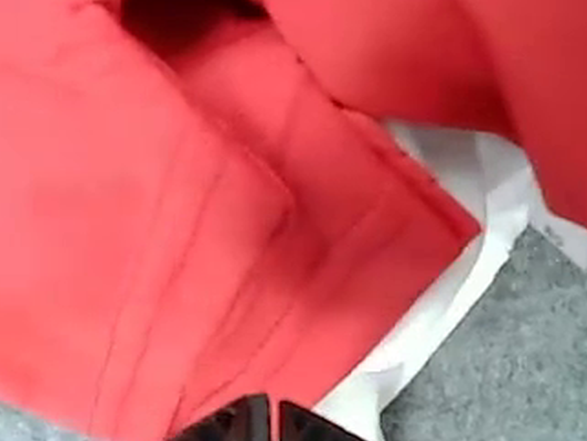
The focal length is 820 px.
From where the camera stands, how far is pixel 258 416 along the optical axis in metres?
0.125

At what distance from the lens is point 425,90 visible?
0.116 metres

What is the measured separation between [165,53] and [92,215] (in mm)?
28

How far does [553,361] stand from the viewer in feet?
0.643

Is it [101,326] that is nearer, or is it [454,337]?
[101,326]

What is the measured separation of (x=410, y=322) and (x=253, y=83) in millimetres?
57

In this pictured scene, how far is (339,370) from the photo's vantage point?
158mm

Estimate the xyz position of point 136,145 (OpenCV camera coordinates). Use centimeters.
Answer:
(-2.2, -1.0, 11.8)

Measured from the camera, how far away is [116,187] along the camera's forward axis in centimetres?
12.5

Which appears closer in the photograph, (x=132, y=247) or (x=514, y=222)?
(x=132, y=247)

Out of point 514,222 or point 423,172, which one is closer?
point 423,172

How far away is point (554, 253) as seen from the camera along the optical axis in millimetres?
190

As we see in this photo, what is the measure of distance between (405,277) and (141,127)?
4.9 cm

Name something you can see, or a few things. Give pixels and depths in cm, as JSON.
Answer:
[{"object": "crumpled red shirt", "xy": [13, 183], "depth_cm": 13.0}, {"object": "white shirt", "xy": [461, 277], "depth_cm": 14.3}]

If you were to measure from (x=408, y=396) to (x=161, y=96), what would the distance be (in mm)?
115

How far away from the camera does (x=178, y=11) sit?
12.6 cm

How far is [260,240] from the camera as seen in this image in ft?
0.410

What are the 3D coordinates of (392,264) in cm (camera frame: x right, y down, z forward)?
(1.6, 0.7, 13.2)
